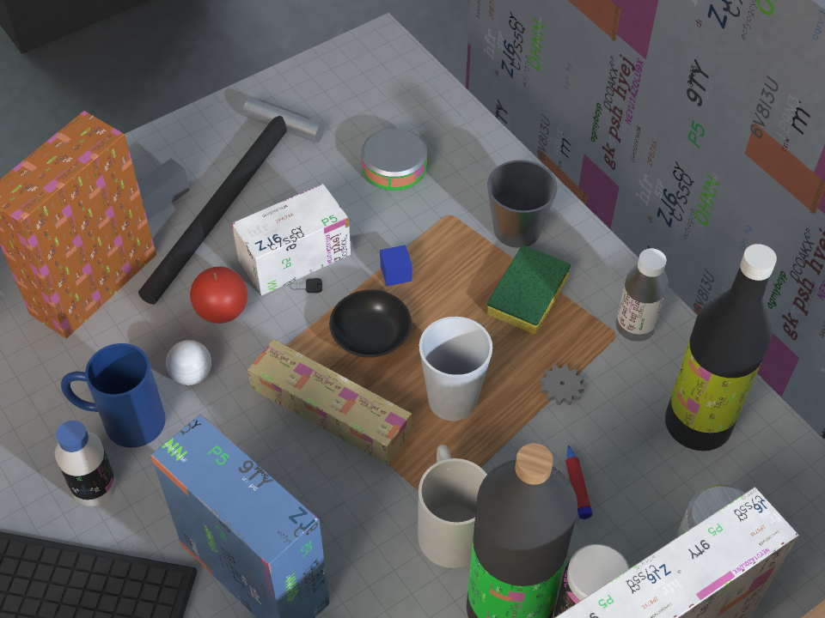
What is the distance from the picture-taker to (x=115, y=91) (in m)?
2.756

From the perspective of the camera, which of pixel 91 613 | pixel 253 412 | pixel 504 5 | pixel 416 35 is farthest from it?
pixel 416 35

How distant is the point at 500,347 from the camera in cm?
146.0

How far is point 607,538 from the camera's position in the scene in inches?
51.90

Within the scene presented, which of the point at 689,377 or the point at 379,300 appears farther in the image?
the point at 379,300

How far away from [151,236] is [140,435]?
0.991 feet

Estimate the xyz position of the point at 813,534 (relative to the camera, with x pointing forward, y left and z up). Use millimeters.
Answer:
(1322, -427, -240)

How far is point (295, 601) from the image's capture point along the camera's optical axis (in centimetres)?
119.3

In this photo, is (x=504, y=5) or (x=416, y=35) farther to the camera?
(x=416, y=35)

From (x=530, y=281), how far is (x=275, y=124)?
413 mm

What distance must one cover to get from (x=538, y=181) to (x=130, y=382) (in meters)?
0.548

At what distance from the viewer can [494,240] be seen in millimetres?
1556

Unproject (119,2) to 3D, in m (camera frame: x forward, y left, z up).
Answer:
(2.882, 0.679, 0.713)

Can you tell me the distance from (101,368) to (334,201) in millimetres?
346

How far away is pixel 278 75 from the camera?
1.727m

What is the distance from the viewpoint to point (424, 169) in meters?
1.606

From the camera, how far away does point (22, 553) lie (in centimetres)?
129.0
